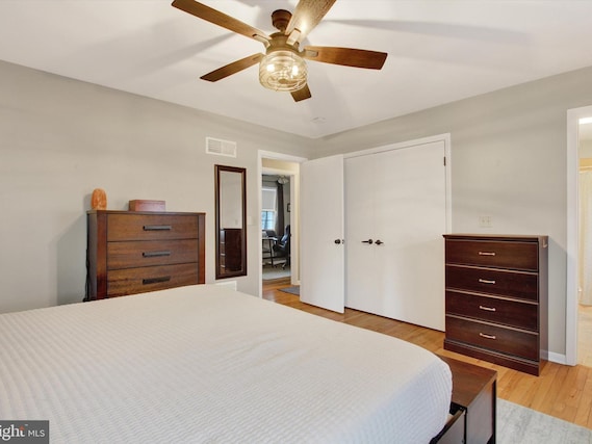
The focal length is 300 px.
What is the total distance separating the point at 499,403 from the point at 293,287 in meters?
3.73

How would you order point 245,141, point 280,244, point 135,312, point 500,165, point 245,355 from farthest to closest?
point 280,244 > point 245,141 > point 500,165 > point 135,312 > point 245,355

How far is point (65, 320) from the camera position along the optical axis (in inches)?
56.6

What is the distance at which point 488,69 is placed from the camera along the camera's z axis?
235cm

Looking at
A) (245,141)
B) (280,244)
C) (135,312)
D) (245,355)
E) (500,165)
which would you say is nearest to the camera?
(245,355)

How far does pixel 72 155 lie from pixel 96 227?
784 millimetres

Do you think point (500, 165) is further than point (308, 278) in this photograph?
No

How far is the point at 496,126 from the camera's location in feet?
9.05

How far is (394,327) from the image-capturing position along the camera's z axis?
332cm

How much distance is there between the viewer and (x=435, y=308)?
3.16 m

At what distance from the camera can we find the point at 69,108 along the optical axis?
2634mm

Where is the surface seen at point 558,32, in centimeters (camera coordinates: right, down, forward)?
(170, -123, 187)

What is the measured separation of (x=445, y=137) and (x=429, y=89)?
1.93 feet

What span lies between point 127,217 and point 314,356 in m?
2.05

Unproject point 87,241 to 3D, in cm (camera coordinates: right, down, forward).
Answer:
(-179, 17, 268)

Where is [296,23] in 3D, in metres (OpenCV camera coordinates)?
(0.00, -1.00, 1.51)

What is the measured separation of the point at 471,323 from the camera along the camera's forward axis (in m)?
2.58

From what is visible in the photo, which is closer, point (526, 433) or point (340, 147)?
point (526, 433)

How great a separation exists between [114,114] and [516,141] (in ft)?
12.1

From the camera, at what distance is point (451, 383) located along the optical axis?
3.41 feet

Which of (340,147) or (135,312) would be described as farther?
(340,147)

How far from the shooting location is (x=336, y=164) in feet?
12.8

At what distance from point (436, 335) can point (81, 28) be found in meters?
3.85
